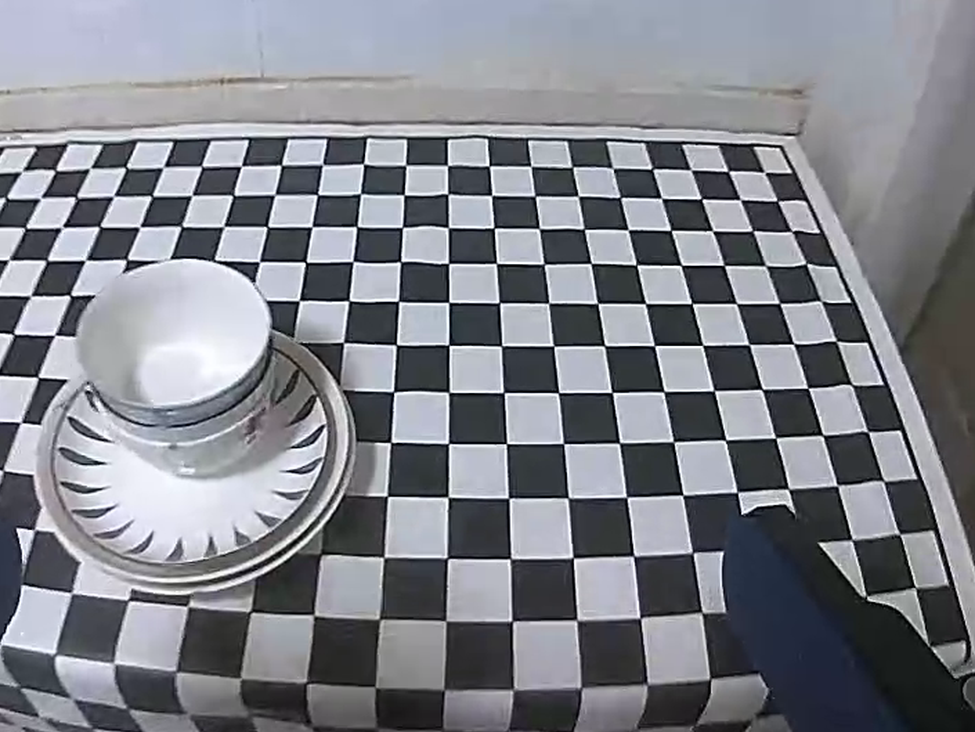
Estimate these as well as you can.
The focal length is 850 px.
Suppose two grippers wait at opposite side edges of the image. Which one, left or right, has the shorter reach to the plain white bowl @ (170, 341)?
left
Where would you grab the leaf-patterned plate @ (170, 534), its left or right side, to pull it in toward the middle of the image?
right
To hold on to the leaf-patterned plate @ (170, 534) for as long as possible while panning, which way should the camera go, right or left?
left
